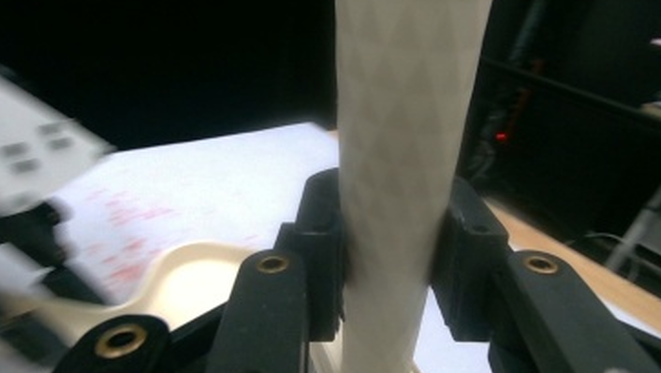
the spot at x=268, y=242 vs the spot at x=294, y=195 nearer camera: the spot at x=268, y=242
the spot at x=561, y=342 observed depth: 5cm
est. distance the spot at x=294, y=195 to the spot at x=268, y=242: 8cm
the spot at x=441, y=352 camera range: 27cm
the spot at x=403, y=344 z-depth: 10cm
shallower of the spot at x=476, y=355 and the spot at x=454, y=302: the spot at x=454, y=302
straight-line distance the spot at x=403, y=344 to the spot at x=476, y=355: 21cm
